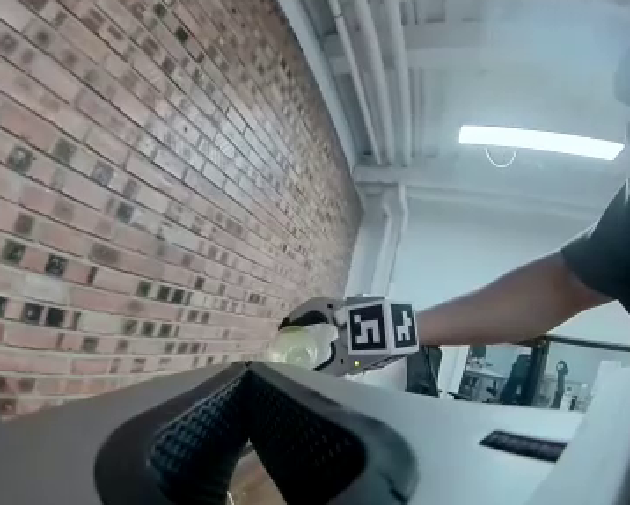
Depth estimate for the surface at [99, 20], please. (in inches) Close to 13.3in.
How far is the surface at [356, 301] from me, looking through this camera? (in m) Approximately 0.344m.
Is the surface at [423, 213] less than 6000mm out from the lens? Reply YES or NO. YES
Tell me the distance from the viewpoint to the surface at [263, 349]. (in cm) The surface at [263, 349] sits about 144.4cm away.
